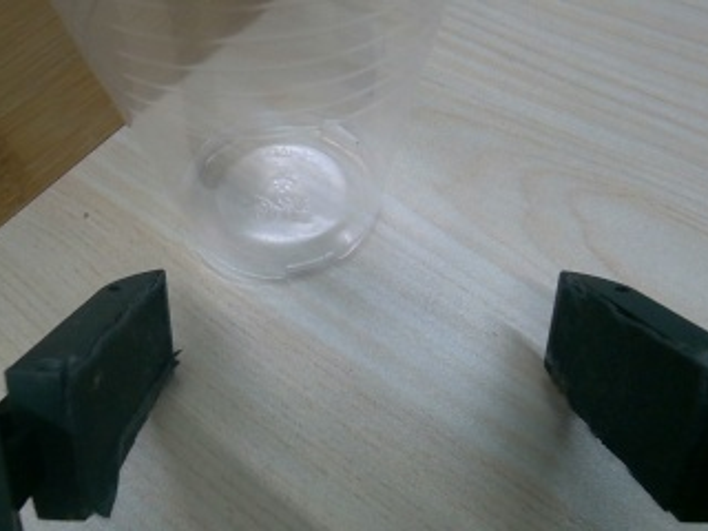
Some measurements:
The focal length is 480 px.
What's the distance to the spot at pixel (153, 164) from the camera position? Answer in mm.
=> Maybe 125 millimeters.
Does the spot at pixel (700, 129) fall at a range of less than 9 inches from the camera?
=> Yes
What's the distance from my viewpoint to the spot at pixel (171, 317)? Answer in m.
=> Around 0.105 meters.
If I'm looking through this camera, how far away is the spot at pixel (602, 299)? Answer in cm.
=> Roughly 7.9 centimeters.
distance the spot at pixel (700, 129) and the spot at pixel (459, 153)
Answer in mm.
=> I get 71 millimeters.
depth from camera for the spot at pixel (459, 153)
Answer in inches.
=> 5.3 inches.
